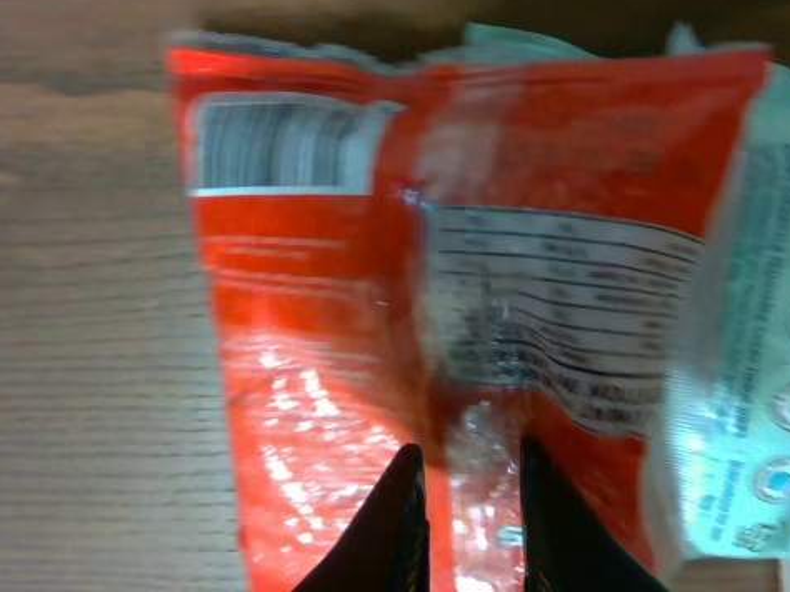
Operator: I'm trying to aim at the white barcode label at pixel (289, 144) — tell me the sideways and up/down shift.
Robot: 30 mm to the left, 55 mm up
Operator: How far must the end effector move forward until its tips are level with the white barcode label at pixel (289, 144)?
Robot: 25 mm
